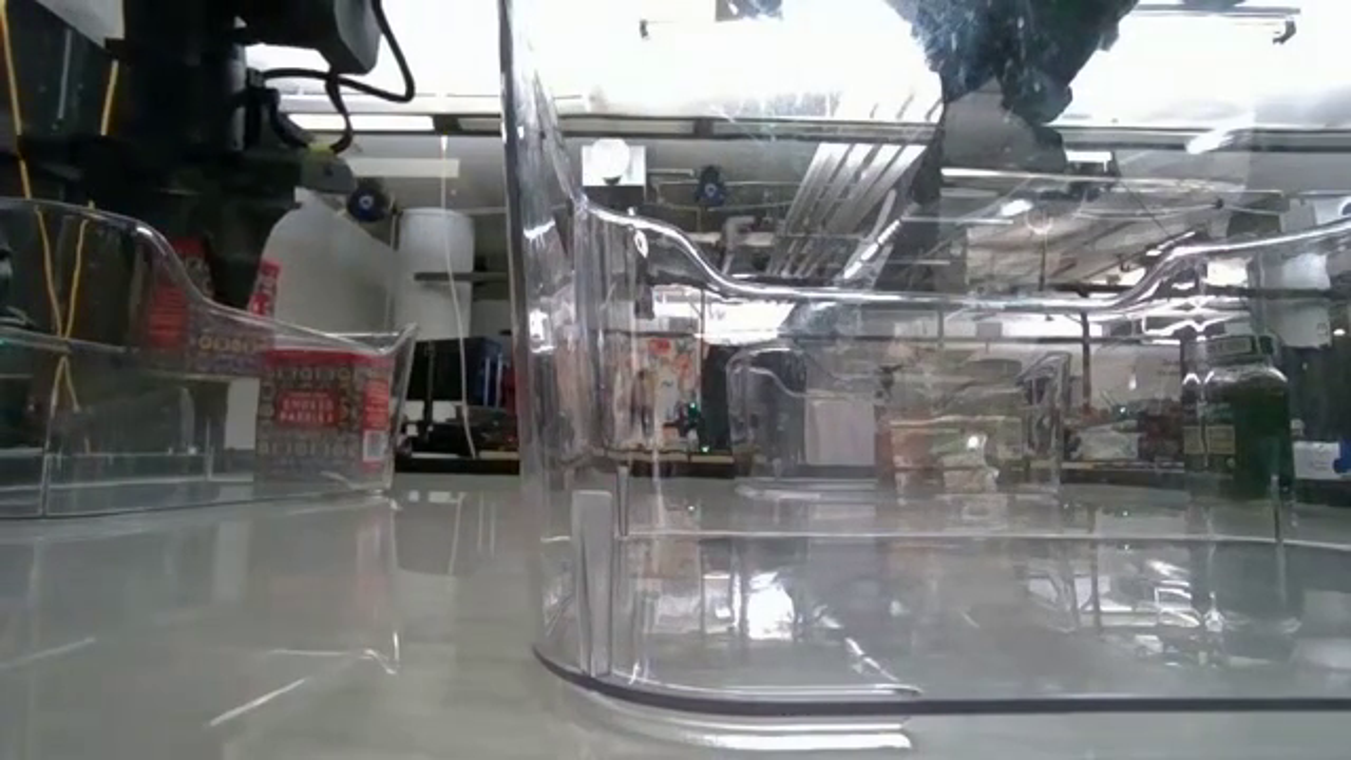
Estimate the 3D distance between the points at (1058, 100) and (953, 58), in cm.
8.1
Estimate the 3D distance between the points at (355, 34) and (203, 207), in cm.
12.9
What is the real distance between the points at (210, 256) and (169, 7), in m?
0.13
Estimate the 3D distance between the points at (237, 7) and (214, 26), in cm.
1.7
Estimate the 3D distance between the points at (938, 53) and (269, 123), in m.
0.44
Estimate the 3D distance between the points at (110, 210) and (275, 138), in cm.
9.9
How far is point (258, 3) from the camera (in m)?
0.37
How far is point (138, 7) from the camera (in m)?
0.37
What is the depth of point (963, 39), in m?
0.45
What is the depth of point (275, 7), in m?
0.37
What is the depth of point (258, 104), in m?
0.42
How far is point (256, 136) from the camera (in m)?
0.42
